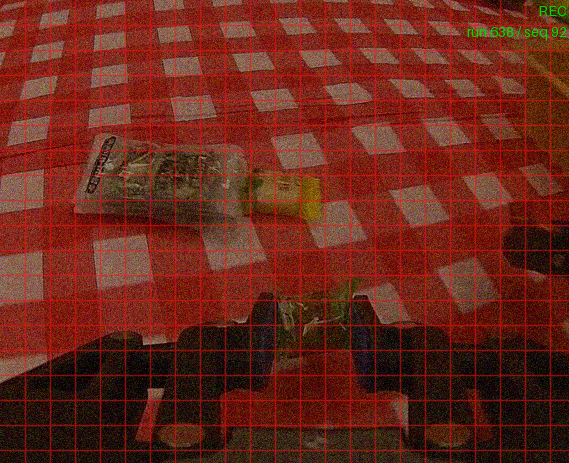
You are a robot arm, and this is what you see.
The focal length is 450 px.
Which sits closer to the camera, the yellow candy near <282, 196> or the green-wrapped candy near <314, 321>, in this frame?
The green-wrapped candy.
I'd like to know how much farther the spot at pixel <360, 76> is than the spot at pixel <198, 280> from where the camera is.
125 mm.
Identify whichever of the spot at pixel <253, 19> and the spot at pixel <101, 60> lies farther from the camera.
The spot at pixel <253, 19>.
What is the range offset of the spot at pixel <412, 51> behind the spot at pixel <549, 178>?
91 mm.
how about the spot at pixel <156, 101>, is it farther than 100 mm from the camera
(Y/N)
Y.
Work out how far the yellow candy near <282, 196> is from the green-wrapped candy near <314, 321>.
98 mm.
